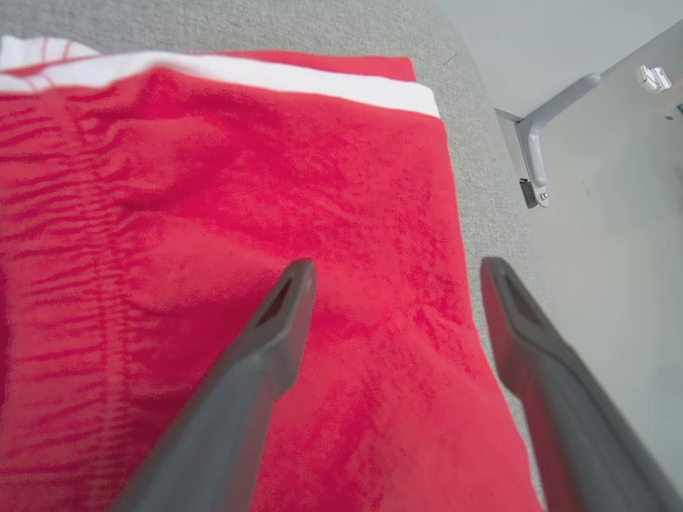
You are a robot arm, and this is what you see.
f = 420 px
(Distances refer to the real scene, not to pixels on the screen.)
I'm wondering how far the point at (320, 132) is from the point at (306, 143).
Straight line: 0.5 centimeters.
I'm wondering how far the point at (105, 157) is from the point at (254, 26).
Straight line: 12.5 centimeters.
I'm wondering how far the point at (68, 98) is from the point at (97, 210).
Straight line: 2.2 centimeters.
